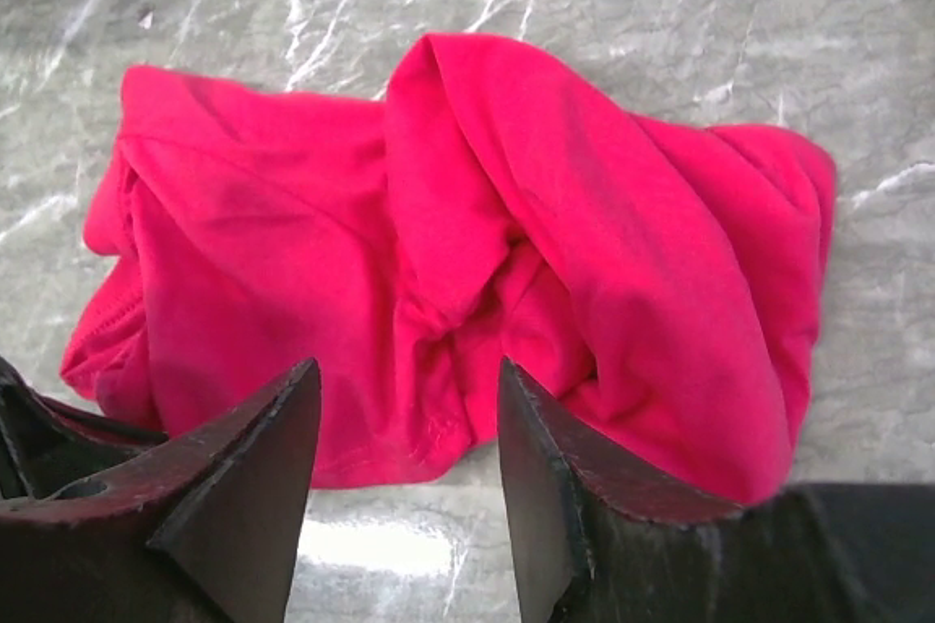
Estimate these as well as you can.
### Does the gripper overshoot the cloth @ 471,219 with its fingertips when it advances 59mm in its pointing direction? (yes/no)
No

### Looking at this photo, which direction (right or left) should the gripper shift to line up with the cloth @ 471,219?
right

